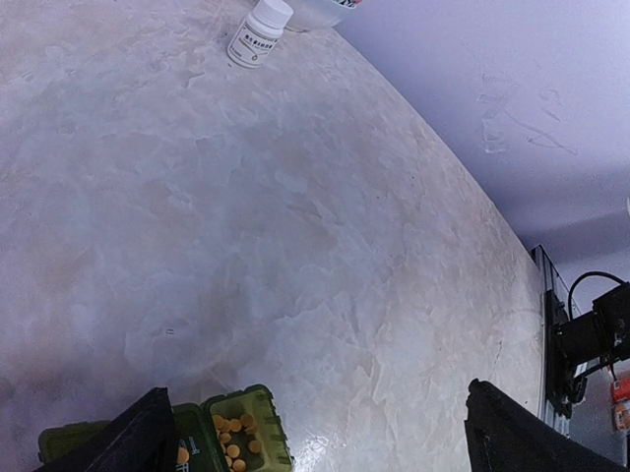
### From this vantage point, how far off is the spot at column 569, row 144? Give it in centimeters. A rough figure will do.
43

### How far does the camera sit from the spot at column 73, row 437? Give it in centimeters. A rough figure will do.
7

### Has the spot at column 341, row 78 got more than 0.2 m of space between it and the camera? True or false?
true

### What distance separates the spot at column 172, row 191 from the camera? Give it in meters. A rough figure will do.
0.17

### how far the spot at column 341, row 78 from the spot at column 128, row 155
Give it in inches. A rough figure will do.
11

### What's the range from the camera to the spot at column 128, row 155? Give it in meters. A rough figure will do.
0.16

